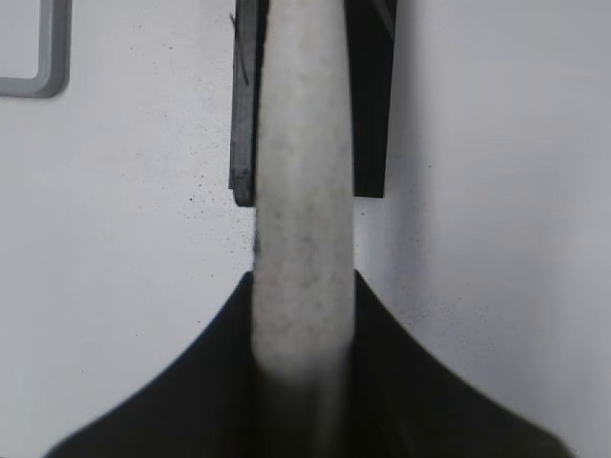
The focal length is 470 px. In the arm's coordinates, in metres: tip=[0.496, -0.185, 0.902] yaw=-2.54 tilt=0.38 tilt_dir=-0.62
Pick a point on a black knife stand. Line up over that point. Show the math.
Black knife stand: pixel (368, 95)
Where the gripper would land: (302, 309)
Offset right in the image ≈ 0.018 m
Offset up in the image ≈ 0.075 m
Image right, in the arm's axes = (cos(yaw), sin(yaw)) = (cos(-2.54), sin(-2.54)) = (-0.824, -0.566)
Image up, in the arm's axes = (-sin(yaw), cos(yaw)) = (0.566, -0.824)
Move = offset right · image right + offset up · image up = 0.018 · (-0.824, -0.566) + 0.075 · (0.566, -0.824) = (0.028, -0.072) m
Goal = tip + move = (0.496, -0.185) + (0.028, -0.072) = (0.524, -0.257) m
Distance to move = √(0.028² + (-0.072)²) = 0.077 m
Lined up to begin with (within 0.02 m)? 0.077 ≥ 0.02, so no
